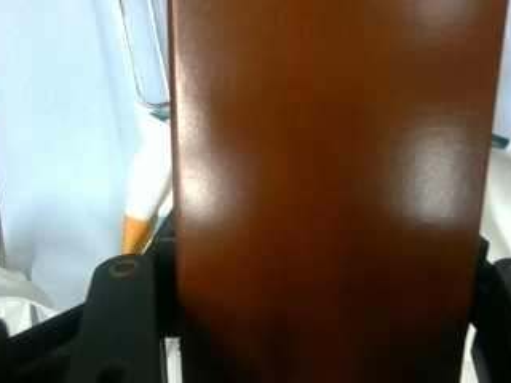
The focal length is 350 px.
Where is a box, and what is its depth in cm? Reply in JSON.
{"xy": [329, 182], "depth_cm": 6.7}
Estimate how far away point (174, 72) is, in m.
0.064
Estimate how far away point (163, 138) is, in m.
0.196
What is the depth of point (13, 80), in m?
0.248
